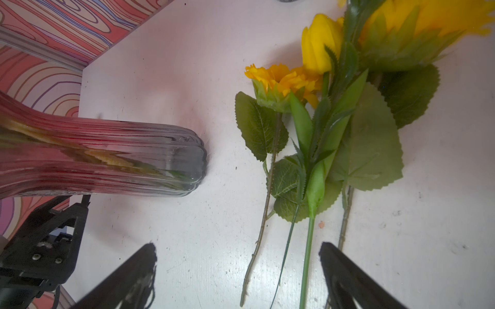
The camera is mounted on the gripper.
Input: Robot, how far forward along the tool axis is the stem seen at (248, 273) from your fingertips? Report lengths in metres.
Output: 0.074m
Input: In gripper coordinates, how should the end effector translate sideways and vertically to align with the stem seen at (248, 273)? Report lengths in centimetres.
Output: 1.1cm right, 14.1cm down
